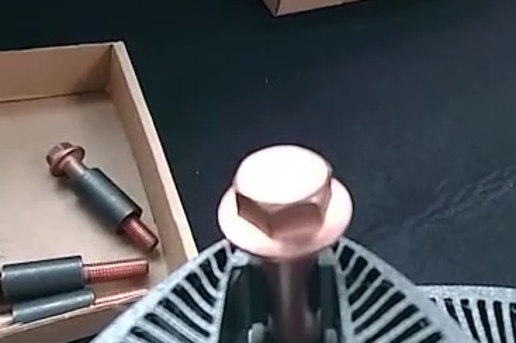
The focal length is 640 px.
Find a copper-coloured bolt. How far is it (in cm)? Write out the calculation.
Location: (113, 207)
Opposite edges: (53, 147), (154, 248)
Size in pixels = √((154 - 53)² + (248 - 147)²) = 143 px
Physical size ≈ 8.4 cm
Distance from the camera = focal length × physical size / size in pixels = 640 × 8.4 / 143 = 37.6 cm
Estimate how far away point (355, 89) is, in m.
0.47
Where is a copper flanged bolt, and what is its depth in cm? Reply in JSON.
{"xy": [286, 208], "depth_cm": 10.3}
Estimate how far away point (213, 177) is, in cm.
40.2
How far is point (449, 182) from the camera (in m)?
0.43
